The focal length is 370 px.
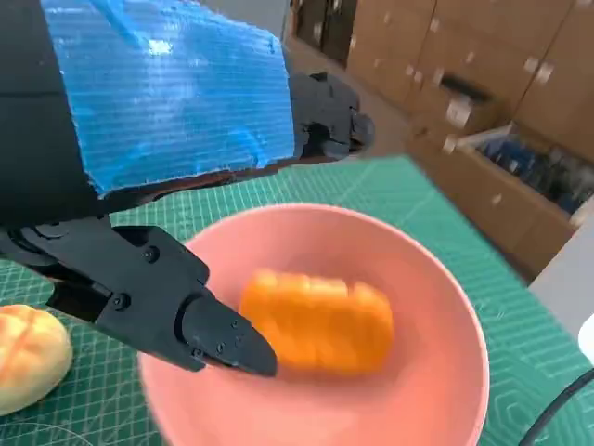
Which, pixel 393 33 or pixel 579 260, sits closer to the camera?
pixel 579 260

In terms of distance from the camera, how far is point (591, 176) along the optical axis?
1355mm

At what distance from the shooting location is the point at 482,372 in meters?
0.193

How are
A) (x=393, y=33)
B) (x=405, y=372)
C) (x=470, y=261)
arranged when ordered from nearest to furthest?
(x=405, y=372) → (x=470, y=261) → (x=393, y=33)

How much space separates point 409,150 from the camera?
177.9cm

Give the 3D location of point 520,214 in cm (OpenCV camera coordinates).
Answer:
(81.4, -4.1, 131.0)

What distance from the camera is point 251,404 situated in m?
0.231

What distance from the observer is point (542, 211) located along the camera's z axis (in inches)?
48.65

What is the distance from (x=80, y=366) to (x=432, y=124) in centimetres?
182.3

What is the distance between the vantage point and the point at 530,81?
1.507m

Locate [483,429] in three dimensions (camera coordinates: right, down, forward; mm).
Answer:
(134, 146, 258)

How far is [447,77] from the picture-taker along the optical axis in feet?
5.811

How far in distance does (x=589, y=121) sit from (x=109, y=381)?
1735mm

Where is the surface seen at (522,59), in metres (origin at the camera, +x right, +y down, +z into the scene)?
(0.954, -0.698, 1.512)

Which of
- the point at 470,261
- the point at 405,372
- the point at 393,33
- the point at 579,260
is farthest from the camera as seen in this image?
the point at 393,33

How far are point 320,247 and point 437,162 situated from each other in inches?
59.18

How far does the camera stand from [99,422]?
239 millimetres

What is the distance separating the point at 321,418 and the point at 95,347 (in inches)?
7.02

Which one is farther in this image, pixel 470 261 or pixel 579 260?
pixel 579 260

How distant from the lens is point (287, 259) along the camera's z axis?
0.282 meters

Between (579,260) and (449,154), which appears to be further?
(449,154)

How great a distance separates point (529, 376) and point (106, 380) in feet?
1.073

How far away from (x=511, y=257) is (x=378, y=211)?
3.924ft
